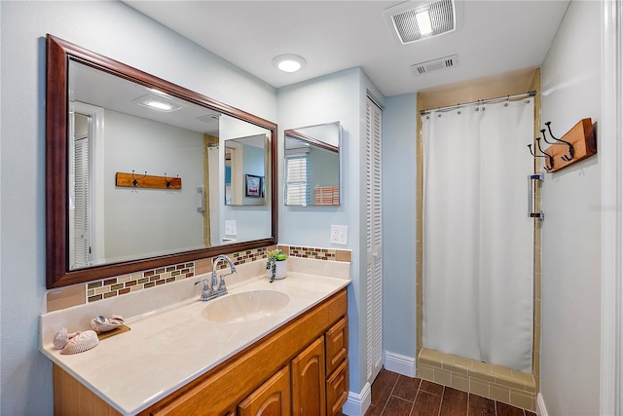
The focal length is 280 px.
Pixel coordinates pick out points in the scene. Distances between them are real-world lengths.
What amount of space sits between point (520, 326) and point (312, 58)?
2363mm

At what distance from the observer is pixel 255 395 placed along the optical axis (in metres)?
1.07

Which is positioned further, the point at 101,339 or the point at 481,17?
the point at 481,17

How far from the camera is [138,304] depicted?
1262 mm

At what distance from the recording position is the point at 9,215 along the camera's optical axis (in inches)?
36.7

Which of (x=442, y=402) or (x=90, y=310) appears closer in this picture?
(x=90, y=310)

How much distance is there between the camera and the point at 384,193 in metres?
2.38

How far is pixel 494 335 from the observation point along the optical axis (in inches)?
82.7

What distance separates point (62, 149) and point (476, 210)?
2.50m

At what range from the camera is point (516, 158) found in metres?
2.02

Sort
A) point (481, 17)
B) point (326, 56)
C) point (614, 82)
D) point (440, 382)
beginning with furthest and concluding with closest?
1. point (440, 382)
2. point (326, 56)
3. point (481, 17)
4. point (614, 82)

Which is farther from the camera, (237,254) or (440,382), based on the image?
(440,382)

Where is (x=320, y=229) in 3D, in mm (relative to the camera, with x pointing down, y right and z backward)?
(152, 66, -1960)

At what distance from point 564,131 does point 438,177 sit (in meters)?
0.94

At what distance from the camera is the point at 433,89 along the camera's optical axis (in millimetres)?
2199

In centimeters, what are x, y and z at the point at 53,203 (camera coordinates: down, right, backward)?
(-2, -95, -102)

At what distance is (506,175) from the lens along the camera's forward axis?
2053mm

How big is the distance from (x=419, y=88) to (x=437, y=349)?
83.8 inches

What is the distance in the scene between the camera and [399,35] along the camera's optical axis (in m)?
1.50

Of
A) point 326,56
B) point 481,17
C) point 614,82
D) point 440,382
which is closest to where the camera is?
point 614,82

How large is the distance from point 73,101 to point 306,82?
4.53 feet

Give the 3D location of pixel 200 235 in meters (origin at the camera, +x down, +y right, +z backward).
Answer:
(0.16, -0.64, -1.59)

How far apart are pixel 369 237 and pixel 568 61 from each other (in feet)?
4.61
